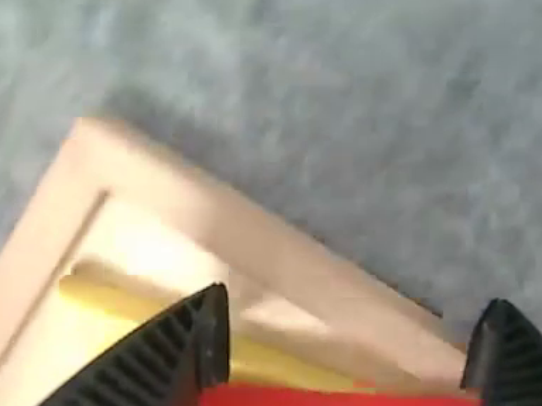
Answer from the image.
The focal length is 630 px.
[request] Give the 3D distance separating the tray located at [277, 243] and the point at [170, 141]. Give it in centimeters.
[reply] 2.7cm
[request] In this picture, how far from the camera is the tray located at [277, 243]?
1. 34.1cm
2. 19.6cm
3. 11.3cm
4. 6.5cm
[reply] 3. 11.3cm
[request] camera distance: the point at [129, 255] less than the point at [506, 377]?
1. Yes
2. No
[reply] 2. No
